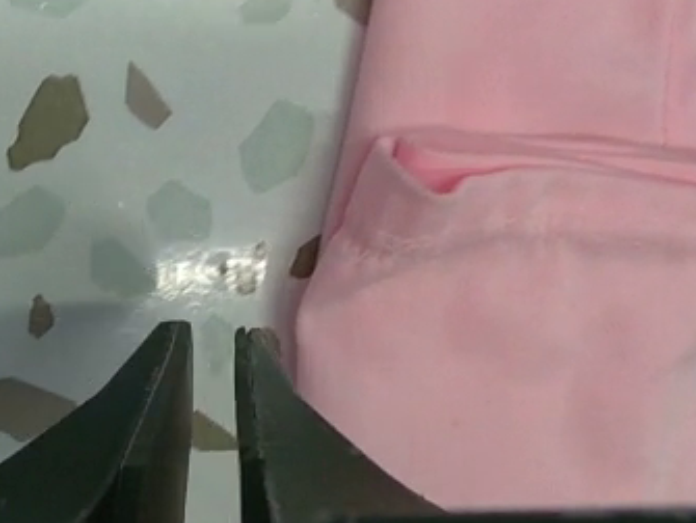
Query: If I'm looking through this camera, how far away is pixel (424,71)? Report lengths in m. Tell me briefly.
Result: I'd estimate 0.189m.
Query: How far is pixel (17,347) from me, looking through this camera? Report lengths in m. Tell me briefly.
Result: Approximately 0.155m.
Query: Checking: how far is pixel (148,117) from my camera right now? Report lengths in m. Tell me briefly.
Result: Pixel (148,117) sits about 0.157m away.
